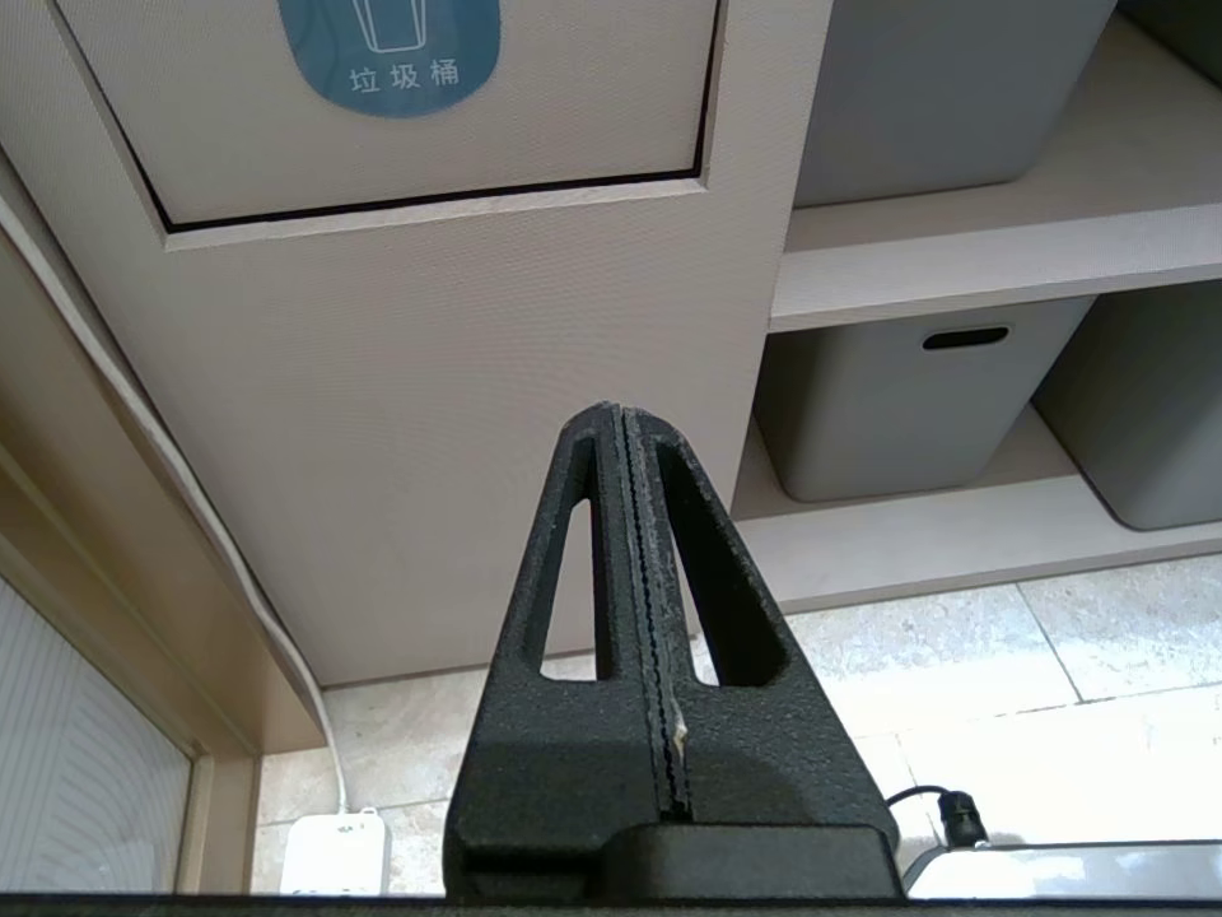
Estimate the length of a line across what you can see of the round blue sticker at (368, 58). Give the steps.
Physical size ≈ 9.8 cm
Opposite edges: (295, 58), (497, 58)
Size in pixels = 497 - 295 = 202 px
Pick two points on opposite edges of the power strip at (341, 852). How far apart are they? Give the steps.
Physical size ≈ 10.0 cm
Opposite edges: (285, 851), (388, 853)
Size in pixels = sqrt((388 - 285)^2 + (853 - 851)^2) = 103 px
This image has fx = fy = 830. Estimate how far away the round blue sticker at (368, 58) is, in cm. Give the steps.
Depth = focal length * physical size / size in pixels = 830 * 9.8 / 202 = 40.3 cm
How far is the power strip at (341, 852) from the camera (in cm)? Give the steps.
Depth = focal length * physical size / size in pixels = 830 * 10.0 / 103 = 80.6 cm
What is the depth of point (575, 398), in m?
0.592
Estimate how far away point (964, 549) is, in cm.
90.6
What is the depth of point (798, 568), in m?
0.902
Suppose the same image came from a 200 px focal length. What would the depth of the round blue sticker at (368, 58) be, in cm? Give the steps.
Depth = focal length * physical size / size in pixels = 200 * 9.8 / 202 = 9.7 cm
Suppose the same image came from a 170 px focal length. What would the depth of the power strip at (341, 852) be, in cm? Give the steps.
Depth = focal length * physical size / size in pixels = 170 * 10.0 / 103 = 16.5 cm
